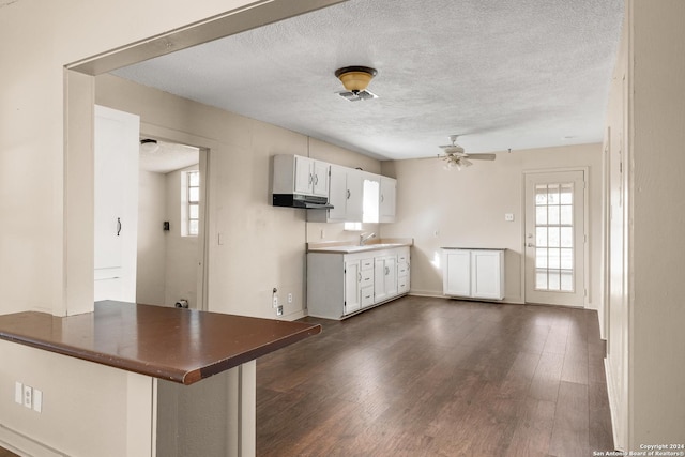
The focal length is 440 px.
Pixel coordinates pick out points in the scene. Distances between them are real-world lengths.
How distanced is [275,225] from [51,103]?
3306 millimetres

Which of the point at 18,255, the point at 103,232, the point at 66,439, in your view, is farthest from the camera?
the point at 103,232

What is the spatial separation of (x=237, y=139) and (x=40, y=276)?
283 cm

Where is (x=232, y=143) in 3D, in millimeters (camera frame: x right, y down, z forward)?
(-1188, -916, 4812)

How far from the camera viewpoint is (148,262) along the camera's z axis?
253 inches

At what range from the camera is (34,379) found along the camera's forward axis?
7.44ft

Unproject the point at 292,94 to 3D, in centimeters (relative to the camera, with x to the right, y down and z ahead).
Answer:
(-47, -125, 415)

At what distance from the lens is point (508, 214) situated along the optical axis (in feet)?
23.5

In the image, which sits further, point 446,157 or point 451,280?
point 451,280

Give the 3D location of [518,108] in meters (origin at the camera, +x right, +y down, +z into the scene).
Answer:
(1.82, -1.24, 4.59)

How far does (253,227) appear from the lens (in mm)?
5098

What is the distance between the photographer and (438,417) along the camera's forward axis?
9.22 feet

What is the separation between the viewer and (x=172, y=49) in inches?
80.3

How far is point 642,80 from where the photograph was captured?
1303mm

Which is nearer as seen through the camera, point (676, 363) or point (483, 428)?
point (676, 363)

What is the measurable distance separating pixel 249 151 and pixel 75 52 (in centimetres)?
285

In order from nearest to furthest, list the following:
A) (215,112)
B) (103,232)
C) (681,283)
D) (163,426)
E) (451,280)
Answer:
(681,283), (163,426), (103,232), (215,112), (451,280)

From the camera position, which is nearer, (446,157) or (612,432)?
(612,432)

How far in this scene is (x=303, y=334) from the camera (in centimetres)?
188

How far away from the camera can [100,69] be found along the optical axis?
2.29 meters

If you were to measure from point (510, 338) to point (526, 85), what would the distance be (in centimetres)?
263

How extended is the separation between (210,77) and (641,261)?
11.1ft

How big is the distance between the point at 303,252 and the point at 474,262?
2850mm
